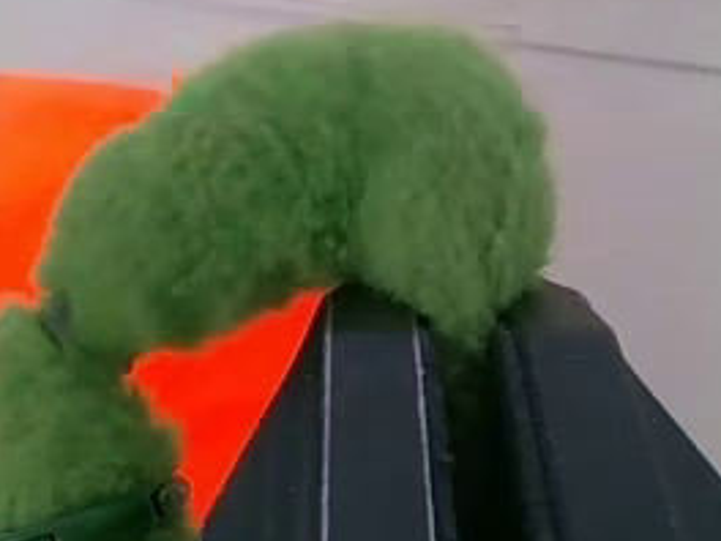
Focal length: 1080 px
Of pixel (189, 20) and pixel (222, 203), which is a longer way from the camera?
pixel (189, 20)
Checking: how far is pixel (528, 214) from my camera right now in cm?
~8.7 centimetres
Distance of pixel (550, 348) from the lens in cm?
~7.9 centimetres
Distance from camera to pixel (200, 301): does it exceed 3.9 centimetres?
yep
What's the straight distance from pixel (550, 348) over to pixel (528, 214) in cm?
~1.3 centimetres
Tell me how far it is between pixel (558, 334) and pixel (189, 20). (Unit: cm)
~36.0 centimetres
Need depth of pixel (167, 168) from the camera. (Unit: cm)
~9.0 centimetres
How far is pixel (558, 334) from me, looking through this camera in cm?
~8.0 centimetres
